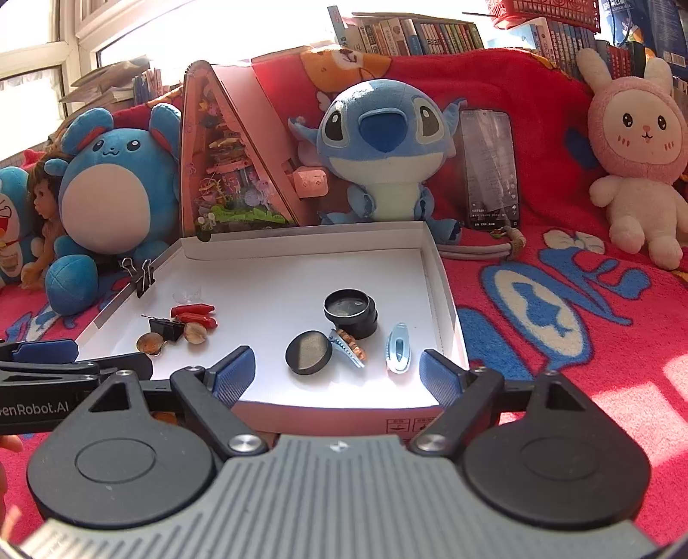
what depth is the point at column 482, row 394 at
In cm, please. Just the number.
7.4
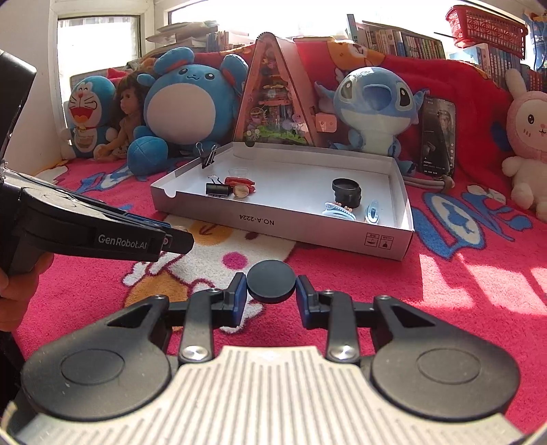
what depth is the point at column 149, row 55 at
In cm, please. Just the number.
52.4
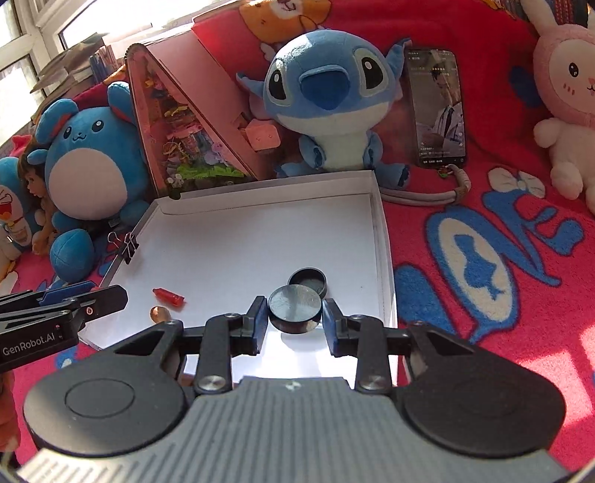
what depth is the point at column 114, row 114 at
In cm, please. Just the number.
31.5
